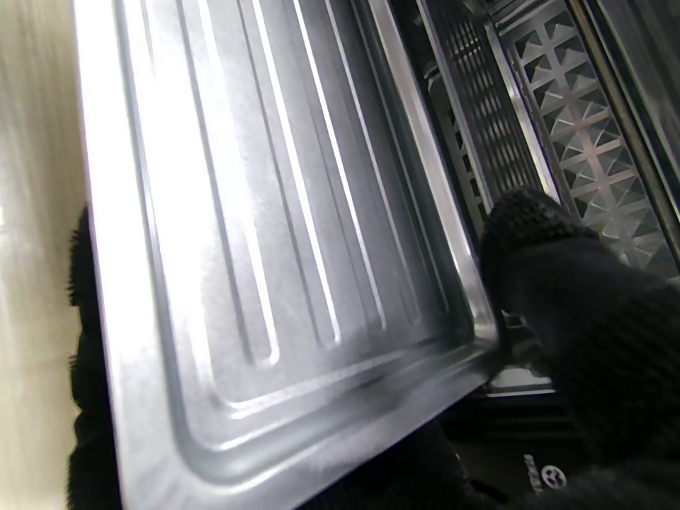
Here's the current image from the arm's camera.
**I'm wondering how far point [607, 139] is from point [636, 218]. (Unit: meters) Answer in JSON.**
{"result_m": 0.054}

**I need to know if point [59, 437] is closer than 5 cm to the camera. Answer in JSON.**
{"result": false}

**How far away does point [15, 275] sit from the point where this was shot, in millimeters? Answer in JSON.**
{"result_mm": 124}

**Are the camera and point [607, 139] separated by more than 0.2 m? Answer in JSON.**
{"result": true}

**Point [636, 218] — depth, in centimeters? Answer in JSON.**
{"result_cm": 22.8}

